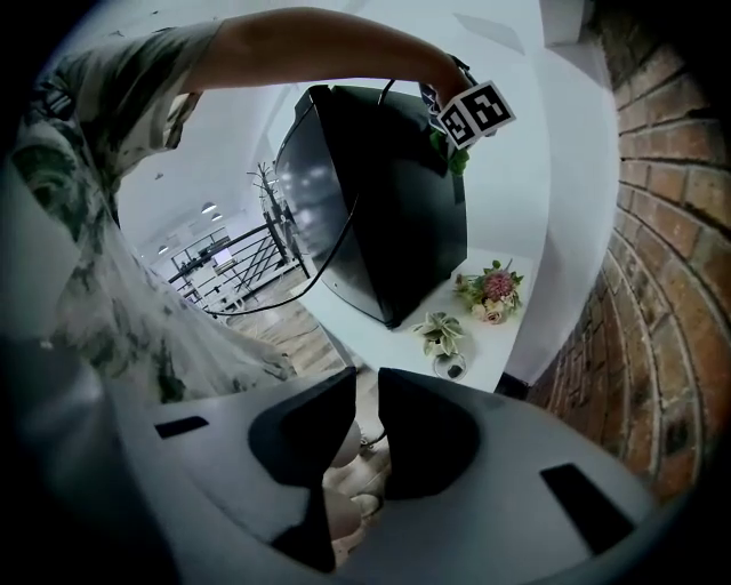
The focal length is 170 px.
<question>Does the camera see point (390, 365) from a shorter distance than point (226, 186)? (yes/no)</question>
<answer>Yes</answer>
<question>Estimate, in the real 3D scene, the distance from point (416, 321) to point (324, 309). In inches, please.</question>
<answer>Straight line: 12.1 inches.</answer>
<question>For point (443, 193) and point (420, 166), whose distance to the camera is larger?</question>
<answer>Point (443, 193), I'd say.</answer>
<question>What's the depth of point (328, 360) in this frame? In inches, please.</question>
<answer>52.0 inches from the camera.</answer>
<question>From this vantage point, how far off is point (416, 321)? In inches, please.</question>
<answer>It's 16.4 inches away.</answer>
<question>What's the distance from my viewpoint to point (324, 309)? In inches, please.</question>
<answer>Close to 22.4 inches.</answer>
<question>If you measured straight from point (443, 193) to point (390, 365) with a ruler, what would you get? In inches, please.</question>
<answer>Estimated: 16.3 inches.</answer>
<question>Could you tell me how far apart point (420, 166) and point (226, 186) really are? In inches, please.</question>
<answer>Best guess: 190.6 inches.</answer>
